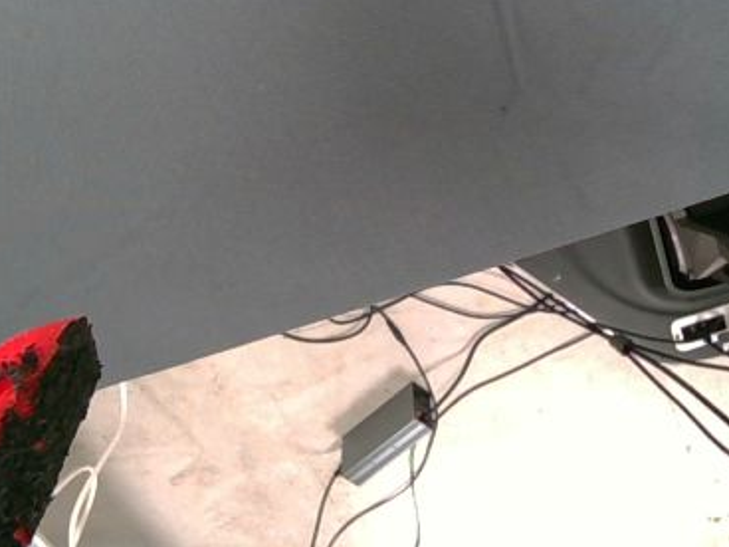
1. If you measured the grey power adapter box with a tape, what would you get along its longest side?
I make the grey power adapter box about 23.6 centimetres.
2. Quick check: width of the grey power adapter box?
roughly 10.0 centimetres
